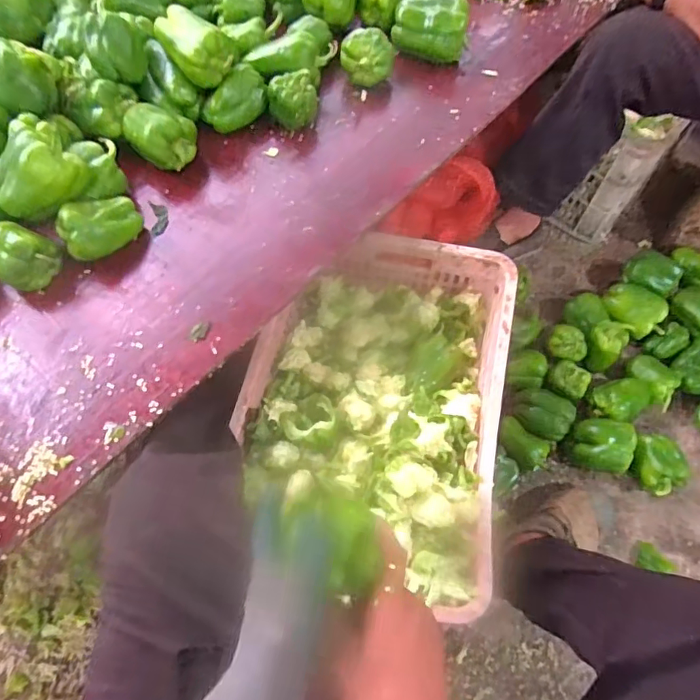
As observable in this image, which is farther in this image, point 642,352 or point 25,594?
point 642,352

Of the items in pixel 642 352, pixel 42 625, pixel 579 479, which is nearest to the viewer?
pixel 42 625

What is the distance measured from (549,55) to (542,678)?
1.025 meters

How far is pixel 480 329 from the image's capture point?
2.960 feet

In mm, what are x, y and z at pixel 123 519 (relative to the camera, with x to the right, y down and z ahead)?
(-222, 167, 509)

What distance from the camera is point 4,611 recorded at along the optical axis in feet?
2.629

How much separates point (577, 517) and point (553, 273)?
20.80 inches

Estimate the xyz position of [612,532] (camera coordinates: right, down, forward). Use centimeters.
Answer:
(44.1, 30.7, 86.3)

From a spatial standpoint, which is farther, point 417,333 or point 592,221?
point 592,221

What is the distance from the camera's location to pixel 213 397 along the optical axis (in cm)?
69.2

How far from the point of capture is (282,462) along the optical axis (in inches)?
26.62

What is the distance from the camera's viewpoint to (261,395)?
0.732 meters

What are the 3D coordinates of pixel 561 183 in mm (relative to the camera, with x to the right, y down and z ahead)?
(394, -309, 963)

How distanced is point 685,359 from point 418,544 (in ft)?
2.452

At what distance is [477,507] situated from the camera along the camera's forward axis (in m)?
0.622

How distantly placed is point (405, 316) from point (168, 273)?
0.372 metres

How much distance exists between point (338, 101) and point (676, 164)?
941 mm

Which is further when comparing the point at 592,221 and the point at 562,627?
the point at 592,221

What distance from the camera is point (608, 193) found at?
42.33 inches

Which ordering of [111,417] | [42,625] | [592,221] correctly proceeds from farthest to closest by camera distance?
[592,221] > [42,625] > [111,417]

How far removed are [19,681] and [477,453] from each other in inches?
29.32

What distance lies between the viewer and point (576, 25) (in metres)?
0.975

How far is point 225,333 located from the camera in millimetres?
644
